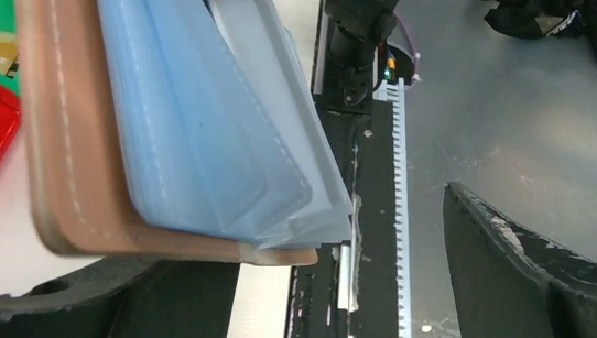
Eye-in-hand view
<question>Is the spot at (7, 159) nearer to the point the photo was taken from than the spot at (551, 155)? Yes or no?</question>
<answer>yes</answer>
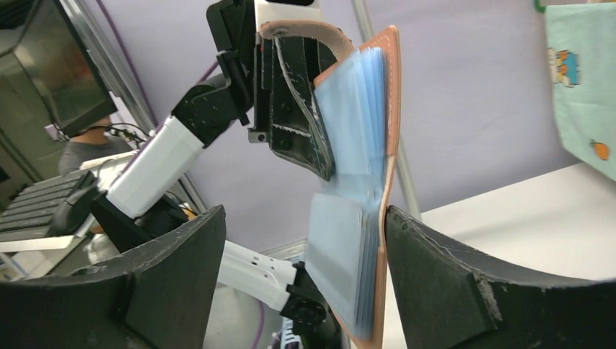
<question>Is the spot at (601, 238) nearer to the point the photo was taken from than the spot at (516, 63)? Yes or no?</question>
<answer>yes</answer>
